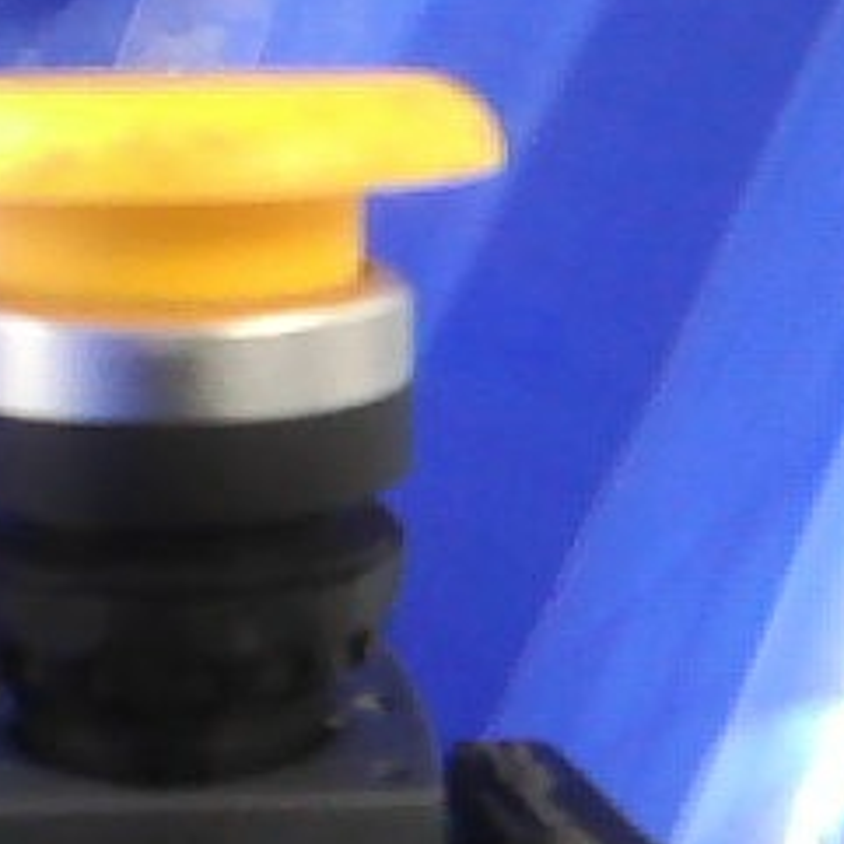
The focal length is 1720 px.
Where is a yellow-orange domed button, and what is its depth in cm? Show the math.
Location: (124, 194)
Edge pixels: (166, 75), (166, 316)
Size in the image = 316 - 75 = 241 px
True size ≈ 1.3 cm
Depth = focal length · true size / size in the image = 1720 · 1.3 / 241 = 9.3 cm
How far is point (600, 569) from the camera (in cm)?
32.0
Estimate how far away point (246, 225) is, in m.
0.098
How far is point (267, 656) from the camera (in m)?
0.102
